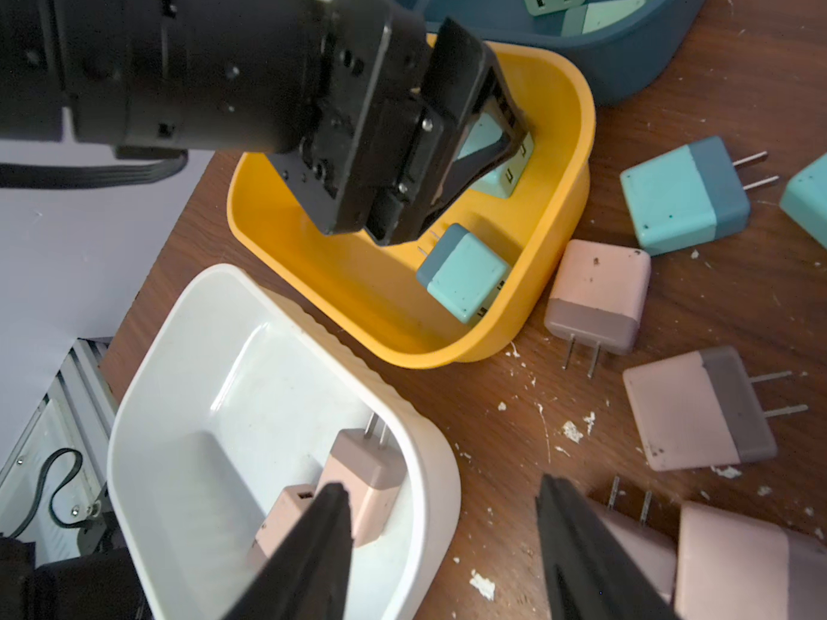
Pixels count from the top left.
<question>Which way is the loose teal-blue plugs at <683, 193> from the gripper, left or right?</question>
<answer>right</answer>
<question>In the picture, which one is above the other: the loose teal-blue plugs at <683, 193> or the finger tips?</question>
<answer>the loose teal-blue plugs at <683, 193></answer>
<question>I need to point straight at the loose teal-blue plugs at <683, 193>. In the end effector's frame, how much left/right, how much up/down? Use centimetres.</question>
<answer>right 12.0 centimetres / up 3.5 centimetres</answer>
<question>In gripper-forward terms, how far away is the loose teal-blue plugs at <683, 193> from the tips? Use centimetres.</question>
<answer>12.8 centimetres</answer>
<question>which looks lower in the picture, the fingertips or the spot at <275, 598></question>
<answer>the spot at <275, 598></answer>
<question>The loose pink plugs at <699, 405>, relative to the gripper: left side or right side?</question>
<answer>right</answer>
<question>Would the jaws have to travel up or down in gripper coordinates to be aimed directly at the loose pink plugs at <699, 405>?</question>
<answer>down</answer>
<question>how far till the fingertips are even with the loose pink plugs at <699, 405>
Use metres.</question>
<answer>0.064 metres</answer>
